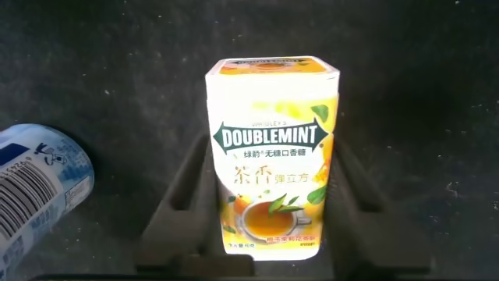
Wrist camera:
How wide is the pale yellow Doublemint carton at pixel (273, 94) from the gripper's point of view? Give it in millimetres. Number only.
46
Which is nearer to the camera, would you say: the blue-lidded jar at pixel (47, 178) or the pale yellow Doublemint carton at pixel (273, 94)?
pale yellow Doublemint carton
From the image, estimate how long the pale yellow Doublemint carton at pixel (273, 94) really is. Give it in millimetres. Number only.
90
